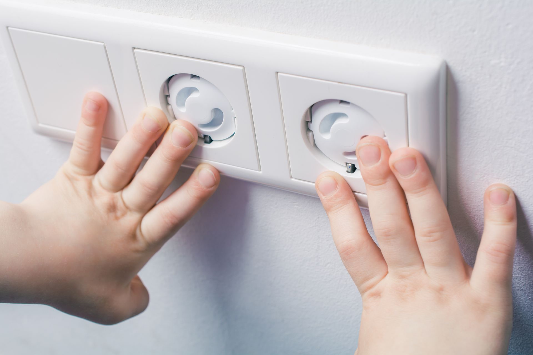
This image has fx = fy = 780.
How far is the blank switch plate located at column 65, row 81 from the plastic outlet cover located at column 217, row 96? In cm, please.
8.3 cm

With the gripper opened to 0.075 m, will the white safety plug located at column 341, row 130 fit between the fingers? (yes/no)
yes

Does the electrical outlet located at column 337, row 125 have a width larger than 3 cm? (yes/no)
yes

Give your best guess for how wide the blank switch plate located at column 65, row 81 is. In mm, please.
48 mm

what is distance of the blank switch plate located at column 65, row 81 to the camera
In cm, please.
38.2 cm

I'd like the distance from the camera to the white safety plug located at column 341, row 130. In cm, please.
33.1 cm

